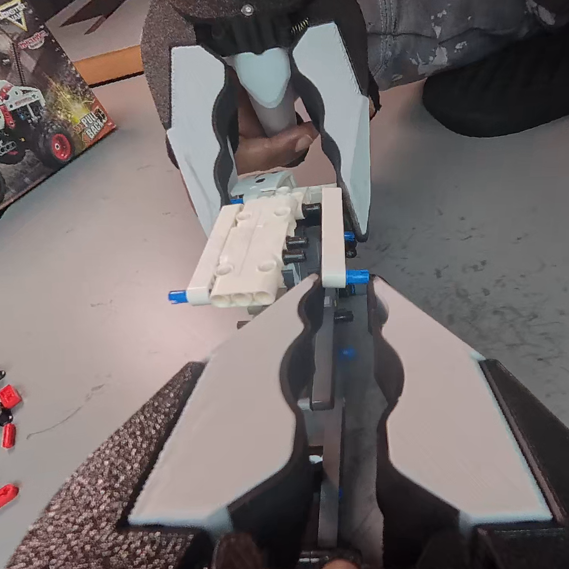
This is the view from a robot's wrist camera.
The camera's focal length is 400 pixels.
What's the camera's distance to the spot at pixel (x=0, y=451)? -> 25.5 cm
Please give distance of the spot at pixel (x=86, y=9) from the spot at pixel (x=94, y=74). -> 38.7 cm
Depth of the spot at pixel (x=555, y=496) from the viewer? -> 5.6 cm
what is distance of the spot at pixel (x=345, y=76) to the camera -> 19.3 cm
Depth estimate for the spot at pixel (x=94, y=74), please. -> 69.5 cm
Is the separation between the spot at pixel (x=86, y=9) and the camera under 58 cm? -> no
